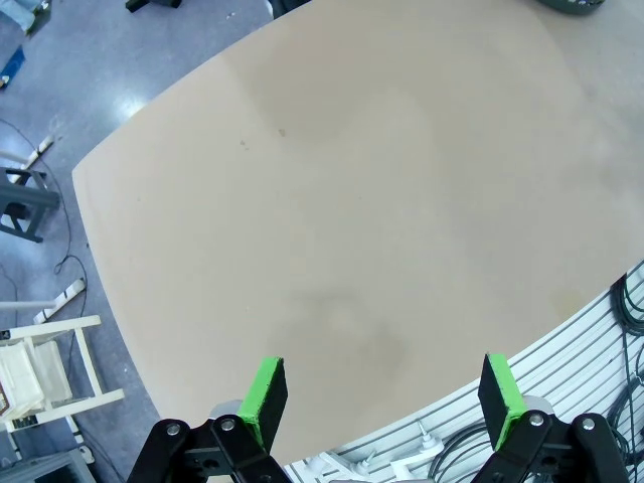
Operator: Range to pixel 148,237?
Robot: 19.9 inches
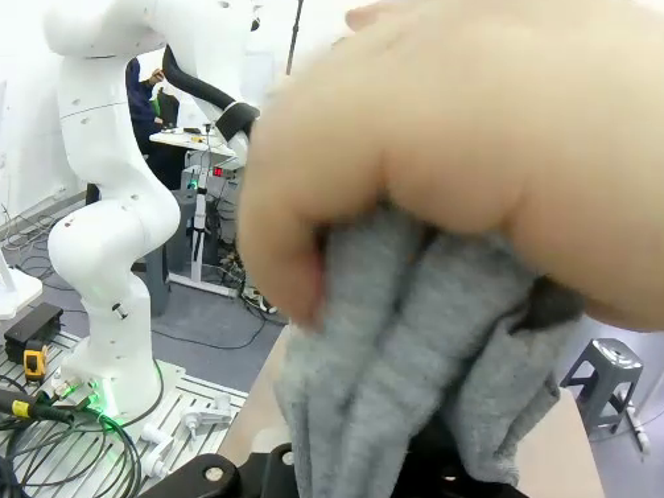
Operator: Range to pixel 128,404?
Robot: 30.1 inches
